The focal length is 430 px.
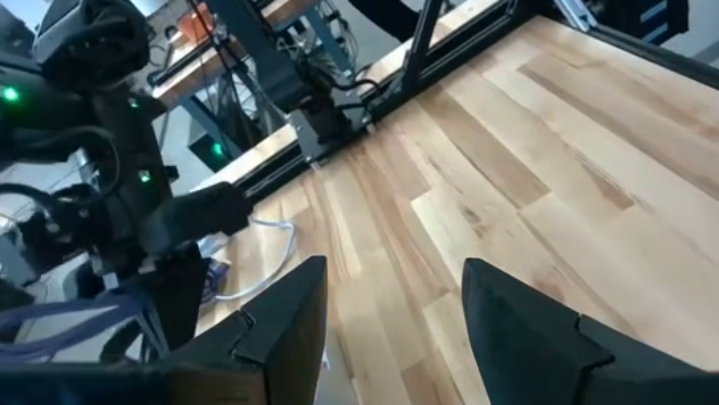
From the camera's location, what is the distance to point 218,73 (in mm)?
1626

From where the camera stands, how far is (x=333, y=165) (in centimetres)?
68.1

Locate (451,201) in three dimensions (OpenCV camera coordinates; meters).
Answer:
(0.108, -0.001, 0.505)

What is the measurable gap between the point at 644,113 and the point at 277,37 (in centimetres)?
44.9

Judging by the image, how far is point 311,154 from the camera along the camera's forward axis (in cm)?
69.2

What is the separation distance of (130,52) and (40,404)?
346 millimetres

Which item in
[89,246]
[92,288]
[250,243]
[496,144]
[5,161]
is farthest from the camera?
[250,243]

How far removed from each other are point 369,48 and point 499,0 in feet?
6.83

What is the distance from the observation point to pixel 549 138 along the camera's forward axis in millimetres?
486

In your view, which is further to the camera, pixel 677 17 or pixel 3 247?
pixel 677 17

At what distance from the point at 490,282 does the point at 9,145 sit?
11.42 inches

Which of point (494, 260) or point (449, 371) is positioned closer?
point (449, 371)

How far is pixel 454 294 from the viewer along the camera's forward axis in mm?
425

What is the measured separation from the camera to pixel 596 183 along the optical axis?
1.374 ft

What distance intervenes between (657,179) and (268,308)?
429 mm

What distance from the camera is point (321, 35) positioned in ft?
5.90

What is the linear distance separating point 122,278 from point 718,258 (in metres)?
0.44

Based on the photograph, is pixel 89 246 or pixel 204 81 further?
pixel 204 81

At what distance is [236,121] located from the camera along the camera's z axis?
2.02m

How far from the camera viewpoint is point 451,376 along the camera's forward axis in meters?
0.37

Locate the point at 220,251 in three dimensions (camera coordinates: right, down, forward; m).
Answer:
(-0.223, 0.079, 0.691)

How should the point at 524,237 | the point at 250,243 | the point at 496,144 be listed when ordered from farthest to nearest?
the point at 250,243 > the point at 496,144 > the point at 524,237

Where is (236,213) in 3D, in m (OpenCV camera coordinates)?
(-0.080, 0.007, 0.282)
